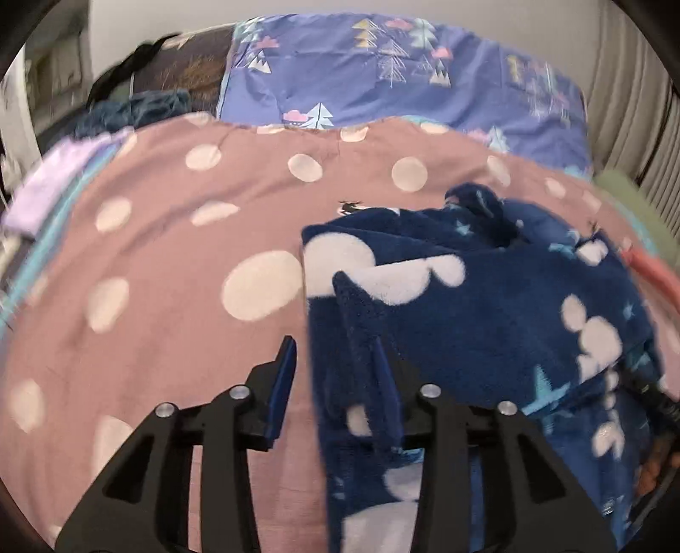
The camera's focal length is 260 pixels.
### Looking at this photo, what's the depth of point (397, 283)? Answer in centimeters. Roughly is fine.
15 centimeters

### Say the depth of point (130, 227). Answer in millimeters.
279 millimeters

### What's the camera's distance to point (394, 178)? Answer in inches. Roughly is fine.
18 inches

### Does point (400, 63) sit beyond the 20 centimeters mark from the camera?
yes

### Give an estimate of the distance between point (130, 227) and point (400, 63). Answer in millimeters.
849 millimeters

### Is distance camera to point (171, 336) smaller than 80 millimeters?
no

